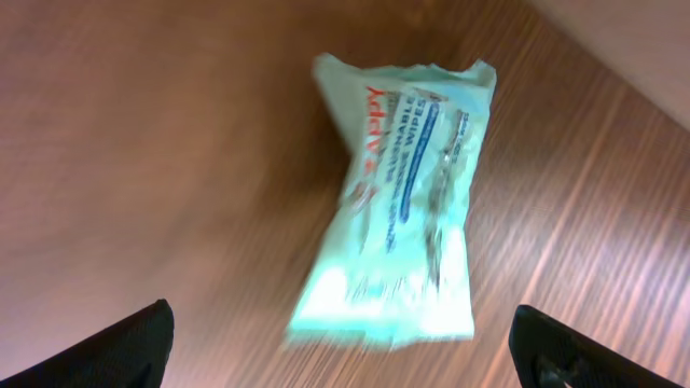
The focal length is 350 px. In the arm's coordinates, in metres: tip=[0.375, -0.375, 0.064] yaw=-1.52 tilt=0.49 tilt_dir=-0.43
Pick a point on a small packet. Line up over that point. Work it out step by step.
Small packet: at (384, 300)
Spot straight below the gripper: (316, 283)
Offset right in the image: about 0.028 m
Offset up in the image: about -0.007 m
Image right, in the arm's axes = (cos(yaw), sin(yaw)) = (cos(-1.52), sin(-1.52)) = (0.051, -0.999)
Image up, in the arm's axes = (-sin(yaw), cos(yaw)) = (0.999, 0.051)
Move = offset right * image right + offset up * image up = 0.028 * (0.051, -0.999) + (-0.007) * (0.999, 0.051) = (-0.006, -0.028) m
Target = tip + move = (0.375, -0.375) + (-0.006, -0.028) = (0.369, -0.403) m
Length of the move = sqrt((-0.006)^2 + (-0.028)^2) = 0.029 m
Lined up before the move (within 0.02 m)? 0.029 >= 0.02, so no
